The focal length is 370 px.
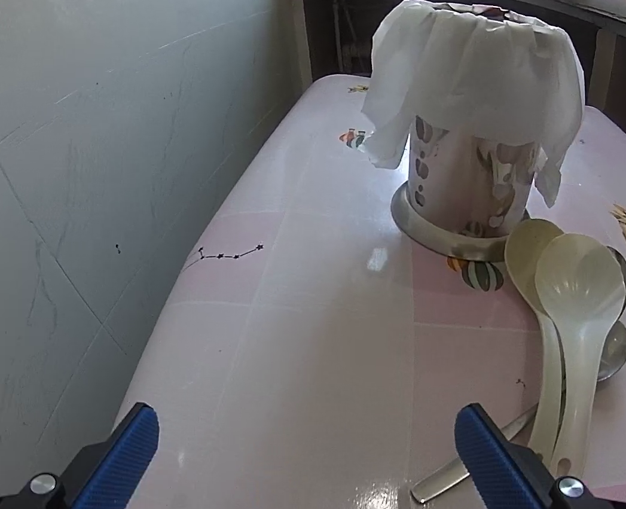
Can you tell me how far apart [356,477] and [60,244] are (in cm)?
43.3

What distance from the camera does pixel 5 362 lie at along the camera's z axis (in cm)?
29.7

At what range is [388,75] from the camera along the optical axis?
0.190m

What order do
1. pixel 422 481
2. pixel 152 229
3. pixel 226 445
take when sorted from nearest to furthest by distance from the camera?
pixel 422 481 → pixel 226 445 → pixel 152 229

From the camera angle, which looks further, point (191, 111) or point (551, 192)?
point (191, 111)

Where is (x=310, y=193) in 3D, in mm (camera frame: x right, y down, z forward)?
(-2, -54, 321)

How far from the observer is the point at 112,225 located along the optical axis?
482 millimetres

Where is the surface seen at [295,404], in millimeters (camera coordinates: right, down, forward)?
(-9, 75, 175)

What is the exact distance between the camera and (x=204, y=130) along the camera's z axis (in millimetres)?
703

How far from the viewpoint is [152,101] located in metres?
0.530

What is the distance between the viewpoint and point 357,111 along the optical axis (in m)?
0.471

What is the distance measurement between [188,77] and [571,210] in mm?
648

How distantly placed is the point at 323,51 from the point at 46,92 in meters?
1.255

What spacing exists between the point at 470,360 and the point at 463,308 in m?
0.038

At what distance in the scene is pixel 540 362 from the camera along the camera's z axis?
0.582ft

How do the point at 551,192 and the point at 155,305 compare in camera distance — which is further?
the point at 155,305

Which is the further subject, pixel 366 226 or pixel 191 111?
pixel 191 111

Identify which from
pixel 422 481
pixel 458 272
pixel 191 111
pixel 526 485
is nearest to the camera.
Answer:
pixel 526 485

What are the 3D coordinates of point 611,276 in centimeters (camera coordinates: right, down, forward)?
(18.5, 0.5, 17.3)

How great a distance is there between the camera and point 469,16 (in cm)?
15.0

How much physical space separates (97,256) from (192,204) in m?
0.268

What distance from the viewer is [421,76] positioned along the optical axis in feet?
0.562

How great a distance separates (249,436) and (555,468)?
0.506 feet
